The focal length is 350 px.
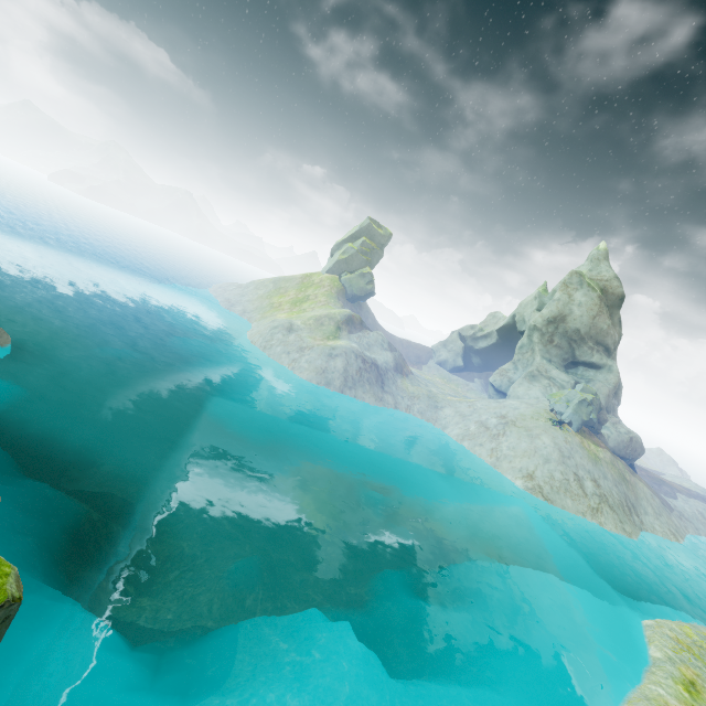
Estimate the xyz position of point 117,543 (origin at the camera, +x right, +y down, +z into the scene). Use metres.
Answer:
(-12.30, 9.94, 18.44)

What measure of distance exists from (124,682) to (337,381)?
103 ft

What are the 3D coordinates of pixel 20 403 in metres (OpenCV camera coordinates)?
(-21.82, 3.29, 23.16)

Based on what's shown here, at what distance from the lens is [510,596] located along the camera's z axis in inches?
806

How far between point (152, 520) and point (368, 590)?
44.3ft

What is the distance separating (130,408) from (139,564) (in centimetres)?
1863

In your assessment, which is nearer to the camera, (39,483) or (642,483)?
(39,483)

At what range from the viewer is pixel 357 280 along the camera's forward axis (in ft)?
218

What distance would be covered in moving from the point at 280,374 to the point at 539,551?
2938cm

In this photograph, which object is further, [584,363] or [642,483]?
[584,363]

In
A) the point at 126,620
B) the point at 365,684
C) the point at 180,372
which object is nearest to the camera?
the point at 365,684

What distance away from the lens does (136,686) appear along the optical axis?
10000mm

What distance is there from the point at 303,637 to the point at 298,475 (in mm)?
17846

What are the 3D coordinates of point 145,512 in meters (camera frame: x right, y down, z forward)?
(-12.54, 9.61, 21.28)

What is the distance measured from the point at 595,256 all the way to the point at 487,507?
43977mm

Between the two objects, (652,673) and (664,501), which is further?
(664,501)

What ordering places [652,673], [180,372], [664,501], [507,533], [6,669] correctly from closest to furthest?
[6,669] < [652,673] < [507,533] < [180,372] < [664,501]

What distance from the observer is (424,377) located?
61375mm

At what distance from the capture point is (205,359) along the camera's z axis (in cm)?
4316

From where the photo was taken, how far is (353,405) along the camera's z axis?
128 ft

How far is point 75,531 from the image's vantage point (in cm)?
1630

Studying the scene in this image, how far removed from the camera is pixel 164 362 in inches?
1543

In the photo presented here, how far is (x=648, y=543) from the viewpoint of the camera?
35688 millimetres
